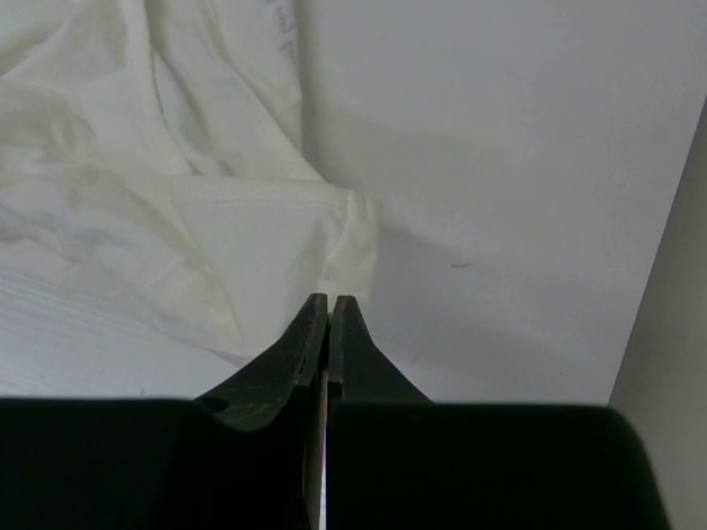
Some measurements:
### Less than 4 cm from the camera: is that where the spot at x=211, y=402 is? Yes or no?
no

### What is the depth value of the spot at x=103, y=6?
26 cm

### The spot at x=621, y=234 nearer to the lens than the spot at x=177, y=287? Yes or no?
no

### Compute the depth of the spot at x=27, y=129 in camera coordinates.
26 cm

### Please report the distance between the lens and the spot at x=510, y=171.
31 cm

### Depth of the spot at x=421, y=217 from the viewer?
30 cm

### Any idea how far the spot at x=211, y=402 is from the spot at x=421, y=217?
24 cm

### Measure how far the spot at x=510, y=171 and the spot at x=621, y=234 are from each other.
8 cm

